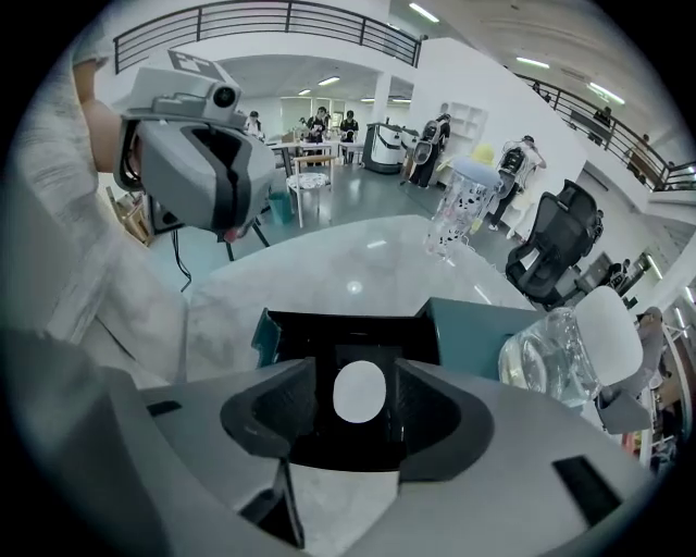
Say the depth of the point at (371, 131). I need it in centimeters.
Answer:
254.4 cm, roughly.
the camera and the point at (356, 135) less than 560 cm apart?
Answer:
yes
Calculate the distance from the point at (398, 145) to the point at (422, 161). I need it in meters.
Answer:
They're about 0.590 m apart.
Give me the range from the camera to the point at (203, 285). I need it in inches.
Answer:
10.3 in or so.
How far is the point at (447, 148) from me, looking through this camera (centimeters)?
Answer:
Approximately 241.0 cm.
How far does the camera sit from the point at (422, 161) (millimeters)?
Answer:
That's 2615 mm.
